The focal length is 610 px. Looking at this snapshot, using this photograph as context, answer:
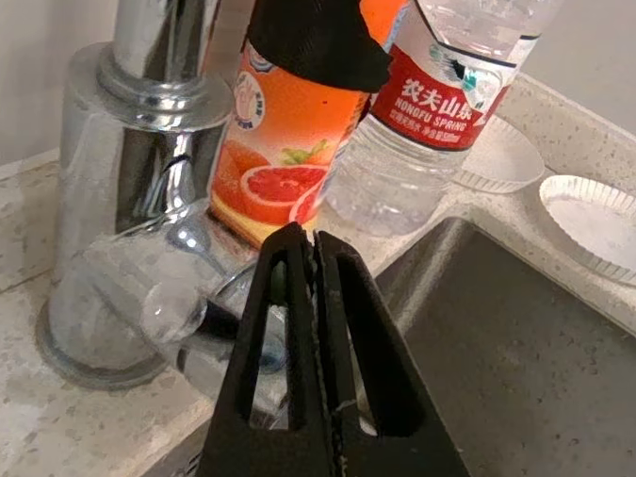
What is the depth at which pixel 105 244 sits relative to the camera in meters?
0.18

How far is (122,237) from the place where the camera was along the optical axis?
0.593 ft

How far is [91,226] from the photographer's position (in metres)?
0.18

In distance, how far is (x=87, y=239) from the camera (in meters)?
0.18

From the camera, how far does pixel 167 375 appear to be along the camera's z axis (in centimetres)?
22.1

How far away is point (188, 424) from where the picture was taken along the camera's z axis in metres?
0.21

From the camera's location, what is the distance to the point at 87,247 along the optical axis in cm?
18.3

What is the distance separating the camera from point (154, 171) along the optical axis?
171 mm

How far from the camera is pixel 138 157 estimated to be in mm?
167
